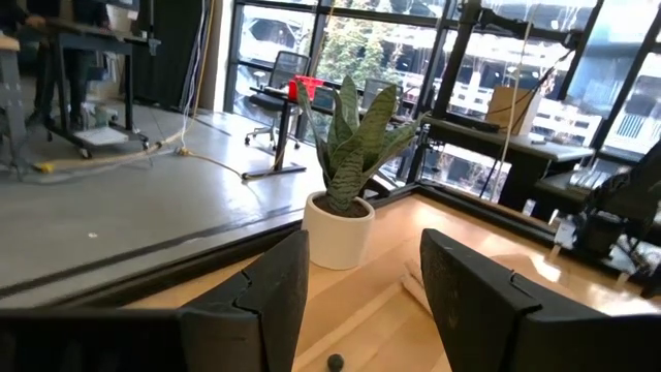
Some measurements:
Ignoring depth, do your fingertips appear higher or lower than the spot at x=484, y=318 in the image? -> In the image, the fingertips appear higher than the spot at x=484, y=318.
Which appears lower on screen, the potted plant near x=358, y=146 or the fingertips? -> The fingertips are lower in the image.
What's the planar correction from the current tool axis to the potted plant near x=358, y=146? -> Aligning the claw with the potted plant near x=358, y=146 in the gripper's own frame takes 2.0 cm to the right and 3.5 cm down.
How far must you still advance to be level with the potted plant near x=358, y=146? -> Only counting the approach direction, the potted plant is forward of the fingertip plane by 30.6 cm.
